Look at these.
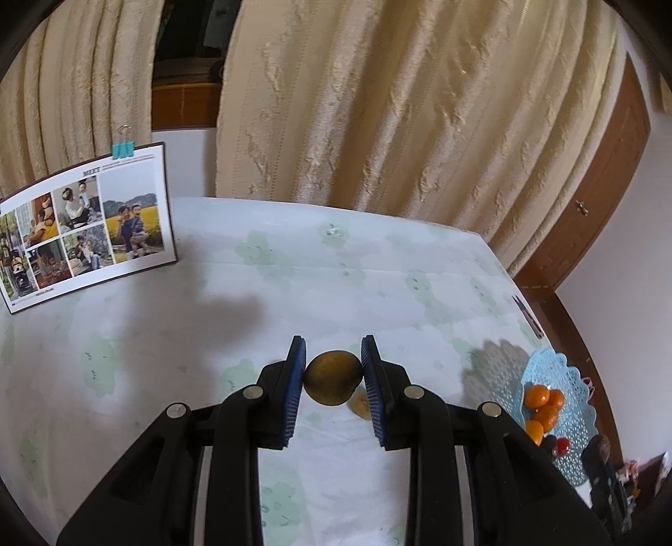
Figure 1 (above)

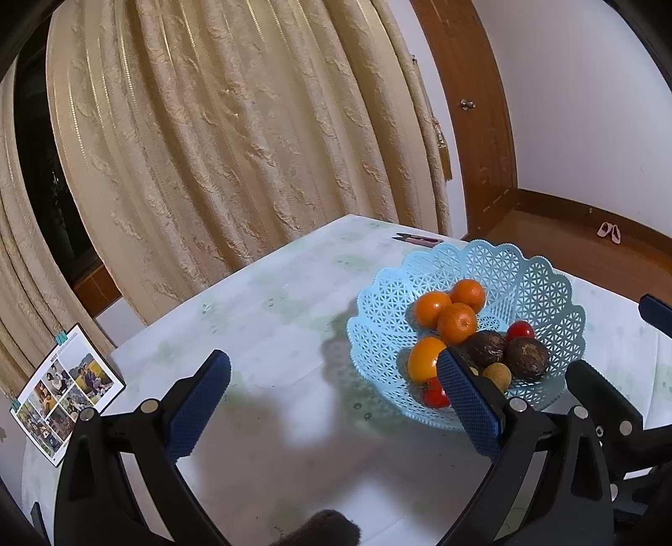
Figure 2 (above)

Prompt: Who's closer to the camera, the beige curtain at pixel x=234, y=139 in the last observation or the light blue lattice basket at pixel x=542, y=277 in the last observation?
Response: The light blue lattice basket.

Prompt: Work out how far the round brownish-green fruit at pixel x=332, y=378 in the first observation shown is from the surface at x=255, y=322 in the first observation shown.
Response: 17 centimeters.

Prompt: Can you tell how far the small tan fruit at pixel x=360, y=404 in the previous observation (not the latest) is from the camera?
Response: 21 centimeters.

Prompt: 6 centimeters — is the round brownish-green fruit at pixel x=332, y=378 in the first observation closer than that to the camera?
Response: No.

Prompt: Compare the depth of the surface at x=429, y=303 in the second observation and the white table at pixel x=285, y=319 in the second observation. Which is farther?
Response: The white table at pixel x=285, y=319 in the second observation.

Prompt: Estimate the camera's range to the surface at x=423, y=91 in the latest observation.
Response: 74 centimeters.

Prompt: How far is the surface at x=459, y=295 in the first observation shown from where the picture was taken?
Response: 37 centimeters.

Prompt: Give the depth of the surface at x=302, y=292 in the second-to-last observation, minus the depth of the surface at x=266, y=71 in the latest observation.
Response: -28 centimeters.

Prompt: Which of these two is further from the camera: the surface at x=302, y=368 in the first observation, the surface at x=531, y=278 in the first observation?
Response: The surface at x=531, y=278 in the first observation.

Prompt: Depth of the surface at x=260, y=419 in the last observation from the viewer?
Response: 22 centimeters.

